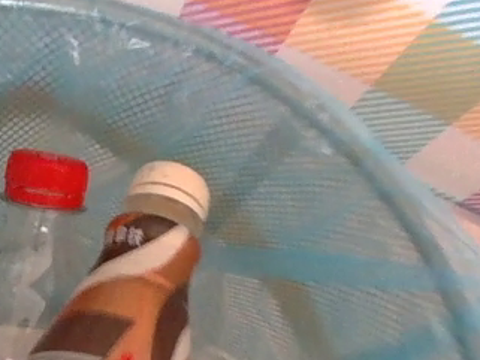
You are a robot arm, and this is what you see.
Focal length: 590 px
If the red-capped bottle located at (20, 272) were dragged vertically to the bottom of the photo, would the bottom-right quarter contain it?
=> no
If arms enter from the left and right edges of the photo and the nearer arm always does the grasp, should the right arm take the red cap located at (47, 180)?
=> no
